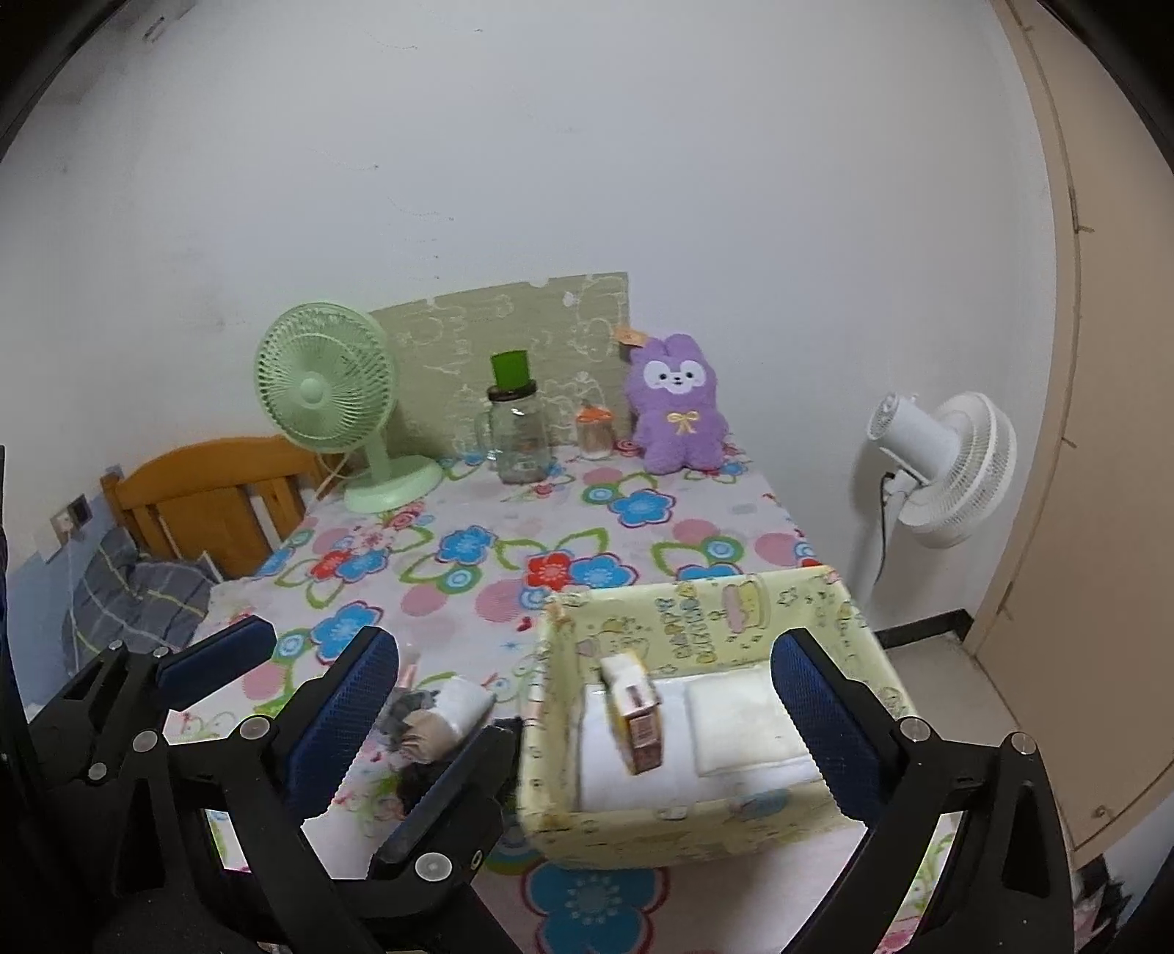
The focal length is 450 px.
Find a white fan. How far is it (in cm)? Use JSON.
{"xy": [955, 455], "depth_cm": 54.9}
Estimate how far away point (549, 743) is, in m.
0.202
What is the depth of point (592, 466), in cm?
68.1
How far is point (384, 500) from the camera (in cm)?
63.4
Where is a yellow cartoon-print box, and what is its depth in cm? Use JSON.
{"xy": [695, 627], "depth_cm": 28.7}
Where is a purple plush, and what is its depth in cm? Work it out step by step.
Position in the image: (670, 389)
Opposite edges: (635, 412), (715, 398)
Size in the image = √((715 - 635)² + (412 - 398)²) = 81 px
Actual size ≈ 12.0 cm
Depth = focal length · actual size / size in the image = 450 · 12.0 / 81 = 66.7 cm
